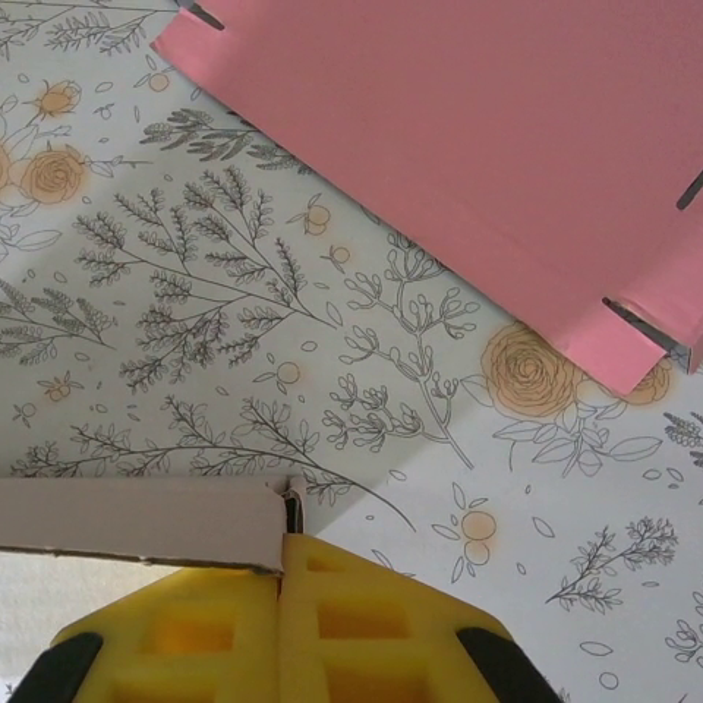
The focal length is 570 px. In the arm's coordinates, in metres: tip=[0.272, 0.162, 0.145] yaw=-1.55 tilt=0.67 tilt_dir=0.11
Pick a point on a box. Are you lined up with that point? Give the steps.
Box: pixel (34, 519)
Where the gripper would land if it went straight down: (298, 522)
Gap right in the image ≈ -0.039 m
Gap up in the image ≈ 0.009 m
Image right, in the arm's axes = (cos(yaw), sin(yaw)) = (cos(-1.55), sin(-1.55)) = (0.021, -1.000)
Image up, in the arm's axes = (-sin(yaw), cos(yaw)) = (1.000, 0.021)
Move = gap right · image right + gap up · image up = -0.039 · (0.021, -1.000) + 0.009 · (1.000, 0.021) = (0.008, 0.039) m
Goal = tip + move = (0.272, 0.162) + (0.008, 0.039) = (0.280, 0.201) m
Distance to move = √(0.008² + 0.039²) = 0.040 m
Lined up (within 0.02 m)? 0.040 ≥ 0.02, so no
